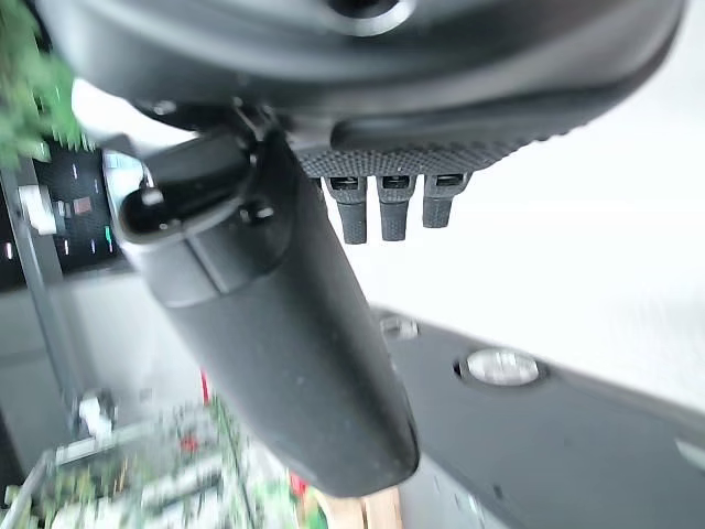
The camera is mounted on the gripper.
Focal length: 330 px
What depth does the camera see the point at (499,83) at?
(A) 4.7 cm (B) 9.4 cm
A
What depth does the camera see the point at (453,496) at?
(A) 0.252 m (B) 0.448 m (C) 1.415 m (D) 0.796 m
B
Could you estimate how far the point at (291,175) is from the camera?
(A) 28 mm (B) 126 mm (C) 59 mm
C
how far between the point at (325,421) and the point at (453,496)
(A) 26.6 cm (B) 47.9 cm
B
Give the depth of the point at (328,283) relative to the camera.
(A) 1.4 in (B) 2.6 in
B
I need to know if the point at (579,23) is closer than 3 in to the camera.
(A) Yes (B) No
A
